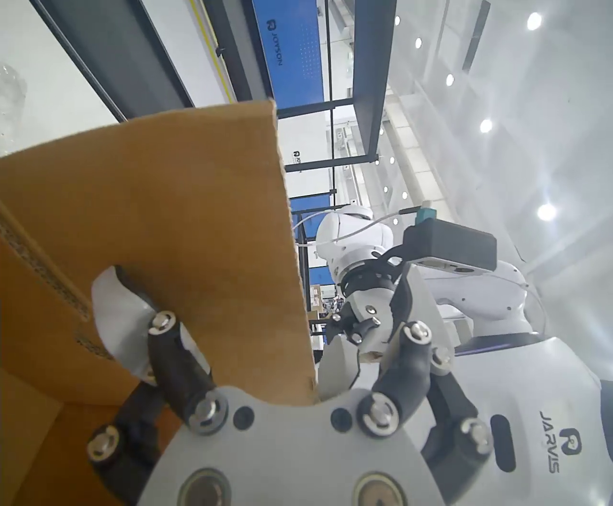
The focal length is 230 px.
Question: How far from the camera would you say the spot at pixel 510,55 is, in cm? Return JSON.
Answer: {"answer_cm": 310.2}

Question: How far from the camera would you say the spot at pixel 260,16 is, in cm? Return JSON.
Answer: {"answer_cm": 185.8}

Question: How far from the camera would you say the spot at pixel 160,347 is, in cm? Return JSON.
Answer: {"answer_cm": 6.9}

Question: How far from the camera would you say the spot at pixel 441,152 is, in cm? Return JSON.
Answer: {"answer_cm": 480.1}

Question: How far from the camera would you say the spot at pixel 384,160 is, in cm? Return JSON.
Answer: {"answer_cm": 588.2}

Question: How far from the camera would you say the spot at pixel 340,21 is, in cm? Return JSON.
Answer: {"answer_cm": 452.3}

